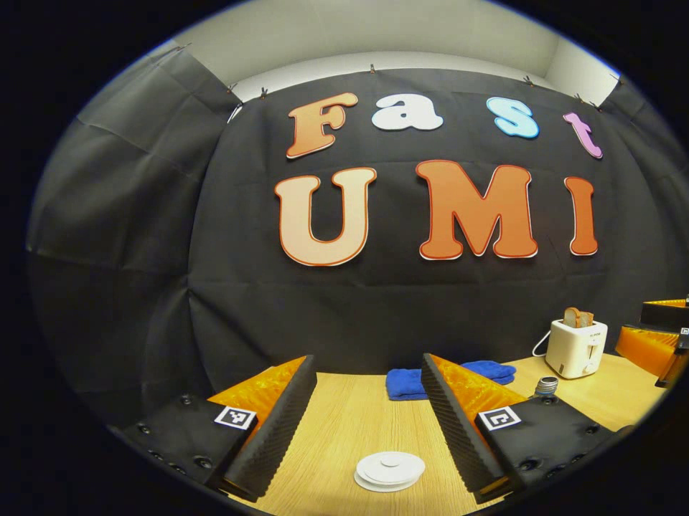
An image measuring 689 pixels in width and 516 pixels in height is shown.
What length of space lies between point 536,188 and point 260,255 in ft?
3.007

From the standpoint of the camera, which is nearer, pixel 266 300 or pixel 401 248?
pixel 401 248

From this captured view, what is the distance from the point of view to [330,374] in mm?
653

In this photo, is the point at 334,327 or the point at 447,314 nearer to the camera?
the point at 447,314

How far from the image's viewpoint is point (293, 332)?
67.3cm

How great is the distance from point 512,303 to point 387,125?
74.1cm

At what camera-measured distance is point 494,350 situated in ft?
1.780

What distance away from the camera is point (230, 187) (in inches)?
28.61

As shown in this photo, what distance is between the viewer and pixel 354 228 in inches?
25.05

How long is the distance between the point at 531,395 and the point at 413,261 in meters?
0.525

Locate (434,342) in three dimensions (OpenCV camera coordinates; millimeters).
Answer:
(255, 276, 582)

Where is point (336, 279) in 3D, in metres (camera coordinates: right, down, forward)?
(-0.024, 0.068, 0.646)

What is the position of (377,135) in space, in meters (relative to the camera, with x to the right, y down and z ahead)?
(0.094, -0.448, 0.632)

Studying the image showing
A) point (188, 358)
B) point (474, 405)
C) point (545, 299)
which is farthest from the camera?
point (188, 358)

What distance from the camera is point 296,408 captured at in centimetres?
9.8

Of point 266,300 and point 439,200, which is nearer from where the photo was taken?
point 439,200

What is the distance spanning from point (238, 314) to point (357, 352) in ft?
1.334

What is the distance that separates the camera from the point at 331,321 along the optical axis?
25.54 inches

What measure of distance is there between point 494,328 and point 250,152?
1088 millimetres

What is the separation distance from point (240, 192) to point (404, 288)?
658 mm

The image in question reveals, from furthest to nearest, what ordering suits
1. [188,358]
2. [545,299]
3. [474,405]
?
[188,358]
[545,299]
[474,405]

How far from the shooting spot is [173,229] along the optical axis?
1.968 ft

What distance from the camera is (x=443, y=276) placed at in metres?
0.575
